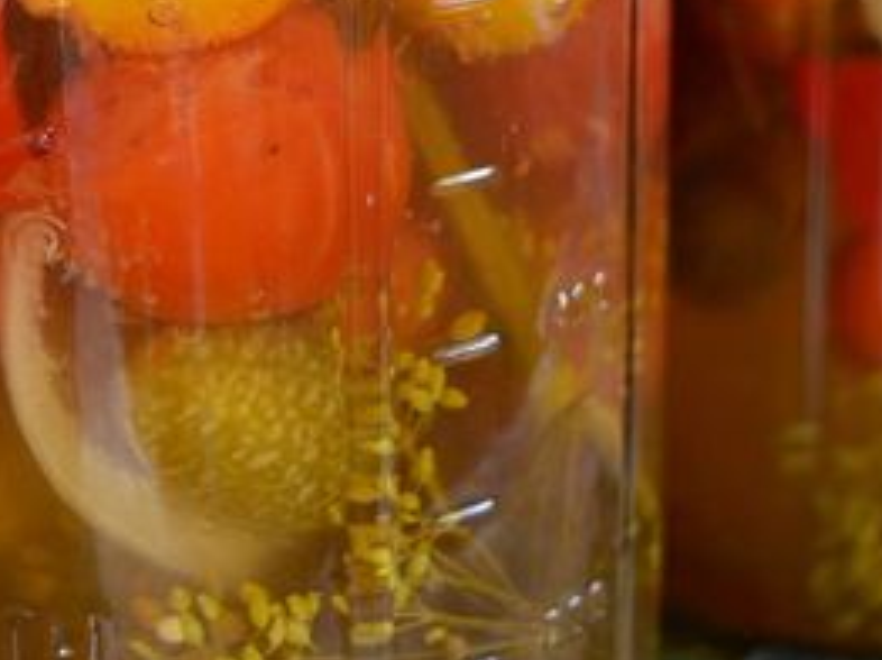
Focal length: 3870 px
Query: 20 centimetres: is point column 149, row 62 farther than that from the camera? Answer in JSON.
Result: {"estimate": true}
Query: Between the orange cherry tomato at column 233, row 173 and the glass mason jar at column 173, row 89, how far is it (centimeters)? Answer in JSON.
Result: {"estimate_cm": 1.0}
Query: What's the camera depth reading for the glass mason jar at column 173, row 89 (centimeters)? Answer in JSON.
Result: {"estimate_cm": 36.9}
Query: what depth is point column 506, row 500 at
Measure in centimeters. Answer in JSON.
Result: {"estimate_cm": 39.8}
